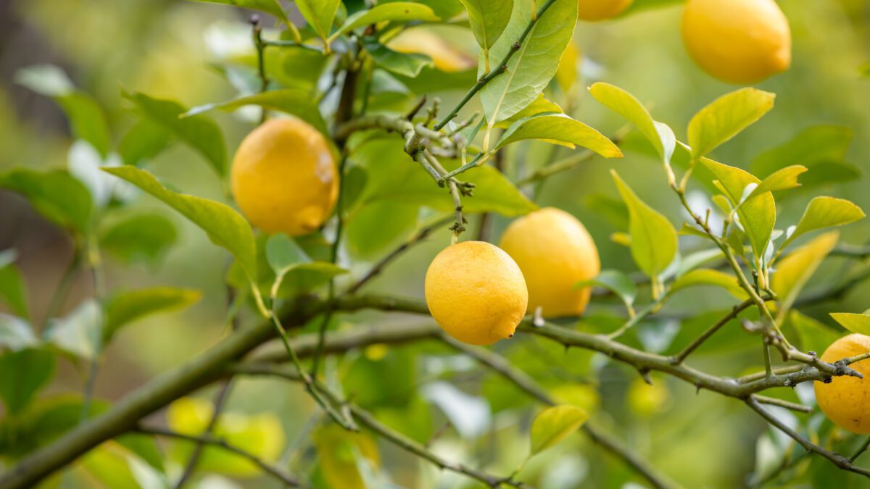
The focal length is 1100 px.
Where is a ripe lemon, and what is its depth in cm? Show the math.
Position in the image: (284, 177)
Endpoints: (274, 119), (296, 235)
Apparent size = √((296 − 274)² + (235 − 119)²) = 118 px
True size ≈ 7.1 cm
Depth = focal length × true size / apparent size = 1100 × 7.1 / 118 = 66.2 cm
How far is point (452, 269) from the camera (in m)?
0.53
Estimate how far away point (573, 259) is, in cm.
72.0
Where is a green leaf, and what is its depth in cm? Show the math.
Position in the image: (203, 216)
Endpoints: (105, 168), (255, 251)
Apparent size = √((255 − 105)² + (251 − 168)²) = 171 px
True size ≈ 9.6 cm
Depth = focal length × true size / apparent size = 1100 × 9.6 / 171 = 61.8 cm
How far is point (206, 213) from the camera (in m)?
0.61
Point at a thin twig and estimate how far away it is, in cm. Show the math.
Position in the image: (223, 446)
Endpoints: (140, 425), (299, 481)
Apparent size = √((299 − 140)² + (481 − 425)²) = 169 px
True size ≈ 11.5 cm
Depth = focal length × true size / apparent size = 1100 × 11.5 / 169 = 74.9 cm
